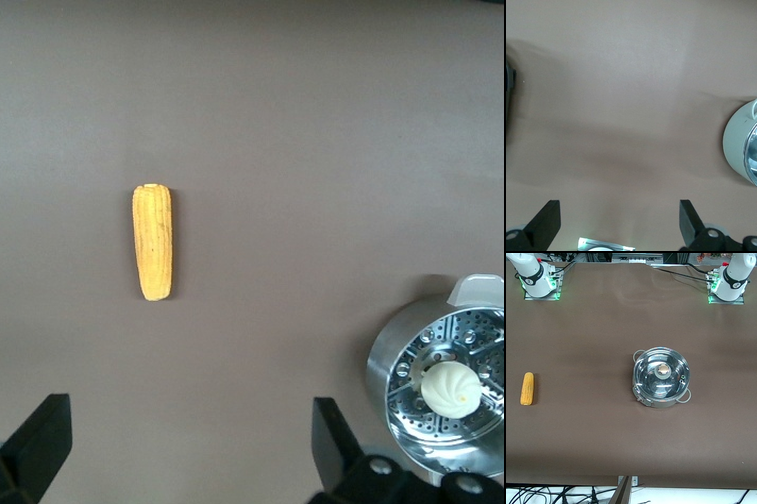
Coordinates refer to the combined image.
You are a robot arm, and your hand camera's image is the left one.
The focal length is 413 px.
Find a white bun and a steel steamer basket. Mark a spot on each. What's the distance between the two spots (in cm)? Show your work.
White bun: at (452, 388), depth ~ 55.6 cm
Steel steamer basket: at (390, 372), depth ~ 52.1 cm
Gap across the image ~ 10.4 cm
Depth gap = 55.6 - 52.1 = 3.5 cm
Distance = sqrt(gap across the image**2 + depth gap**2) = sqrt(10.4**2 + 3.5**2) = 11.0 cm
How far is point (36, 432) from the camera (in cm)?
12.2
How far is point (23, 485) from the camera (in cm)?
11.5
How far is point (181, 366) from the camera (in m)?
0.604
